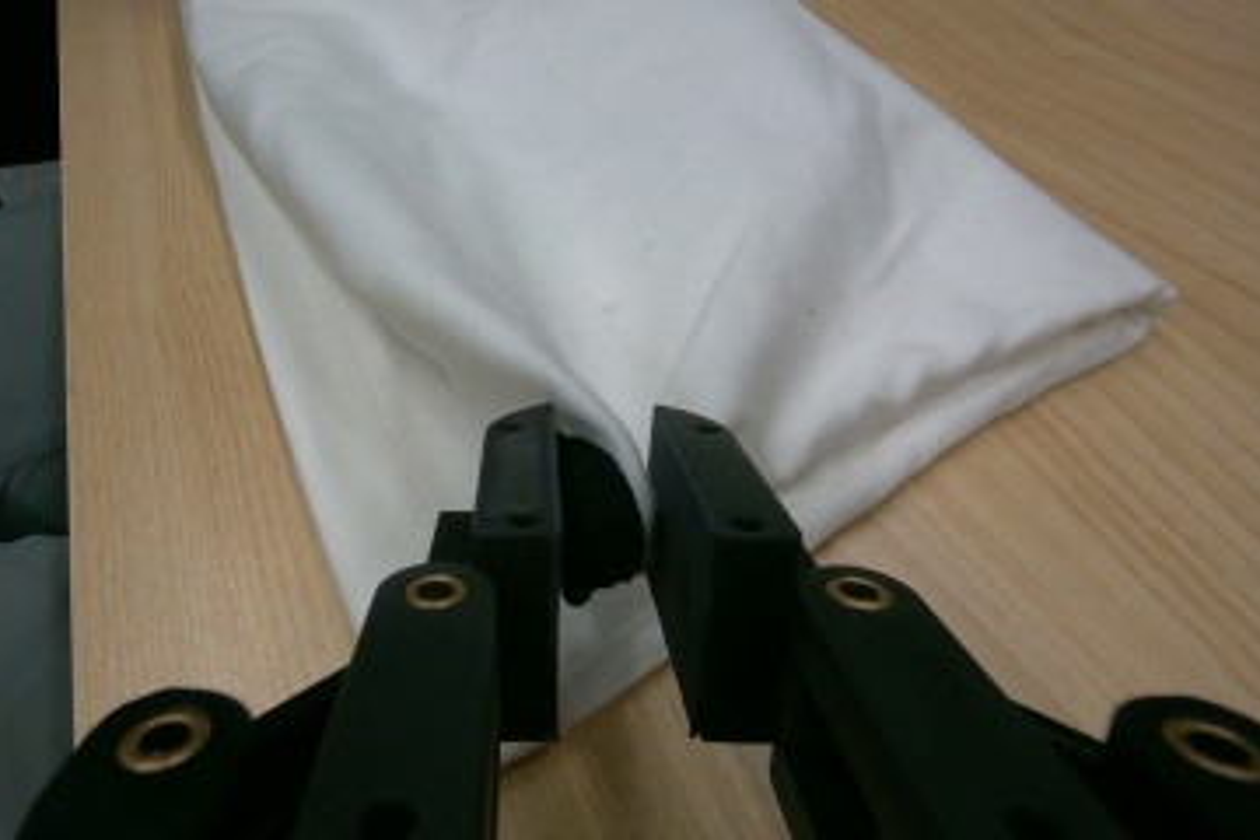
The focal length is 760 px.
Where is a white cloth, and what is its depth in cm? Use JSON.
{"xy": [600, 204], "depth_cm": 18.1}
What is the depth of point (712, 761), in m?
0.114
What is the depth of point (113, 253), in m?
0.197
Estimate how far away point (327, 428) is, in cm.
14.7
